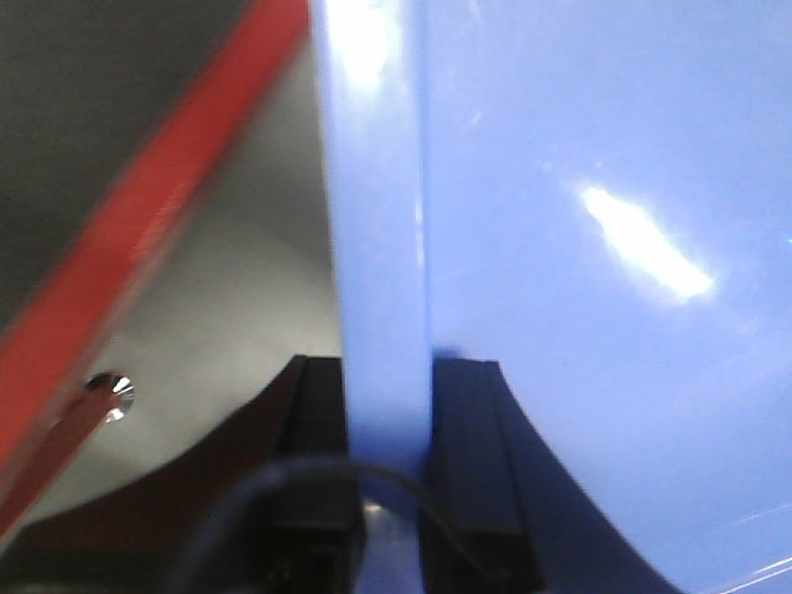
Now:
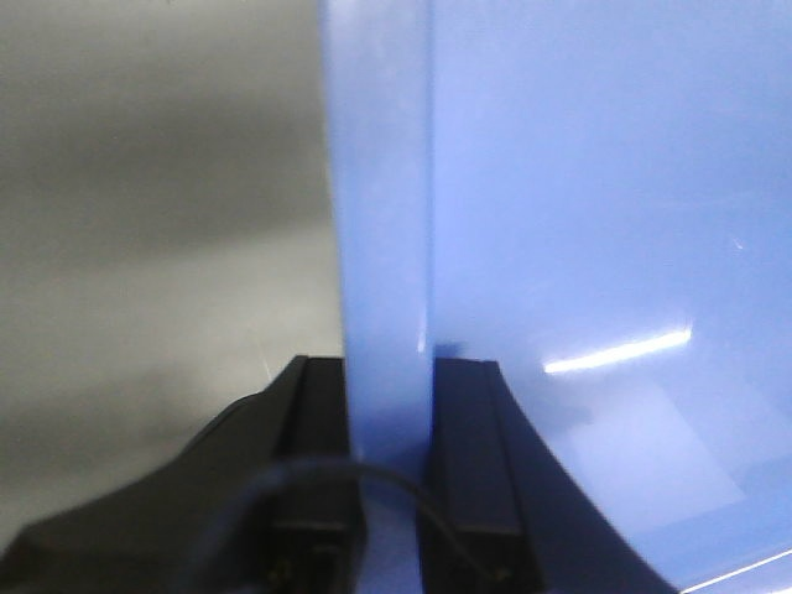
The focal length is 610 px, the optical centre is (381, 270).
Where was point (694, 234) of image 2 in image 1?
[700, 244]
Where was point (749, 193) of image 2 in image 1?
[754, 203]
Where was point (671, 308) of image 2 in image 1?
[677, 318]
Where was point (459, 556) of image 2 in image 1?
on the gripper
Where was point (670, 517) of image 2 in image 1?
[675, 527]
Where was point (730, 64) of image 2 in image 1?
[736, 76]
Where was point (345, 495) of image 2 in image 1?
on the gripper
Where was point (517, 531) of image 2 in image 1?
on the gripper
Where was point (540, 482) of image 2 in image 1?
on the gripper
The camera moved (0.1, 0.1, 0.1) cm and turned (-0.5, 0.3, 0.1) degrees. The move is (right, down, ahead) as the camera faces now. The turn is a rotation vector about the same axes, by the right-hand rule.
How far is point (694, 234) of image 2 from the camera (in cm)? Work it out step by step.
Match in image 1: (700, 244)
Lens distortion: small
With the camera's turn undone = (700, 244) rotated by (0.5, -0.3, -0.1) degrees = (696, 238)
Shift in y = 238 - 234 = 4 px, too small to triangulate
Depth ≈ 15.3 cm
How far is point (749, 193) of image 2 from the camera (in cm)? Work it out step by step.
Match in image 1: (754, 203)
Lens distortion: small
With the camera's turn undone = (754, 203) rotated by (0.5, -0.3, -0.1) degrees = (750, 197)
Shift in y = 197 - 193 = 4 px, too small to triangulate
Depth ≈ 15.5 cm
